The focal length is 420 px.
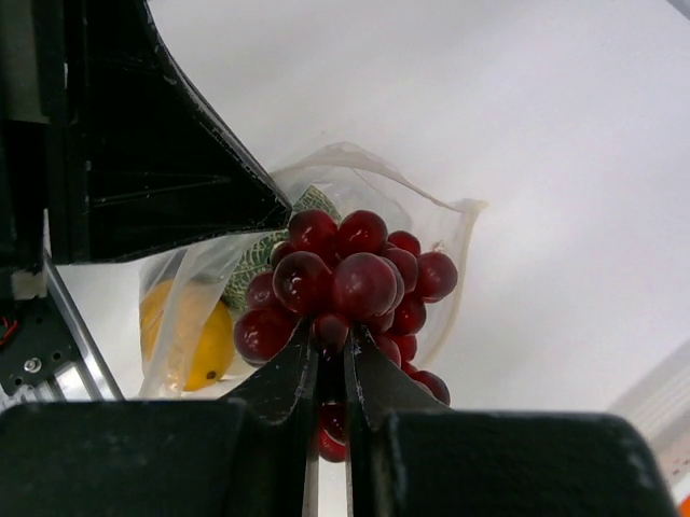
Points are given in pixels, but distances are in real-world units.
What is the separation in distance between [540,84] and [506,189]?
129mm

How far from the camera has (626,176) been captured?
41.4cm

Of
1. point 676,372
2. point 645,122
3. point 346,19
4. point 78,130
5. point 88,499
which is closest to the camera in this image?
point 88,499

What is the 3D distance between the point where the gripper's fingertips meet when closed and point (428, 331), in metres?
0.25

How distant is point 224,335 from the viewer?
288 mm

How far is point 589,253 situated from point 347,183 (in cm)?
24.1

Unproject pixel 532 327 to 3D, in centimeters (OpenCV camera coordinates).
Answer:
(17.0, 6.0, 38.2)

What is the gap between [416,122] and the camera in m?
0.44

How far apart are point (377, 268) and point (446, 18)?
450mm

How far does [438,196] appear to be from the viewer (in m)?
0.42

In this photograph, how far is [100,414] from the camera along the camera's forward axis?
3.4 centimetres

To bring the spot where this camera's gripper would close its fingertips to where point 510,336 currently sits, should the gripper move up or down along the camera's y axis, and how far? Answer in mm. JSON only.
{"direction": "down", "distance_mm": 47}

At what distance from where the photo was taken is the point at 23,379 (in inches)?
15.17

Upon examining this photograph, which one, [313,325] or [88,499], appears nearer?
[88,499]

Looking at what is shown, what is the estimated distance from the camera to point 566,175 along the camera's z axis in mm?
417

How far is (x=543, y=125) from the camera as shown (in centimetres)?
43.2

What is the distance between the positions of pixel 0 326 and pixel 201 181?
0.38 meters

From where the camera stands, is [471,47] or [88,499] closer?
[88,499]

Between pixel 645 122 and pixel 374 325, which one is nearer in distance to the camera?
pixel 374 325

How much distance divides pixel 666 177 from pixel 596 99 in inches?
4.12

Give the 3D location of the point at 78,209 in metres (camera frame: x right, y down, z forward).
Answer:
(-0.075, -0.015, 0.117)

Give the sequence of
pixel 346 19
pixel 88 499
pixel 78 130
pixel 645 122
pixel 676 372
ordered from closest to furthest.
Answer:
1. pixel 88 499
2. pixel 78 130
3. pixel 676 372
4. pixel 645 122
5. pixel 346 19

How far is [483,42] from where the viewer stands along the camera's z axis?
1.507 ft

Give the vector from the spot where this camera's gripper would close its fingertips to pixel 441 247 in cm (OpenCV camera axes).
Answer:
(9.6, -3.4, 25.4)

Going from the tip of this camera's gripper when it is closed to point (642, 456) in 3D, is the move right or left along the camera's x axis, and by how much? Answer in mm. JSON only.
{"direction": "right", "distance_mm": 27}

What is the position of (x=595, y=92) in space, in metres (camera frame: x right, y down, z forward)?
(0.263, -0.179, 0.438)
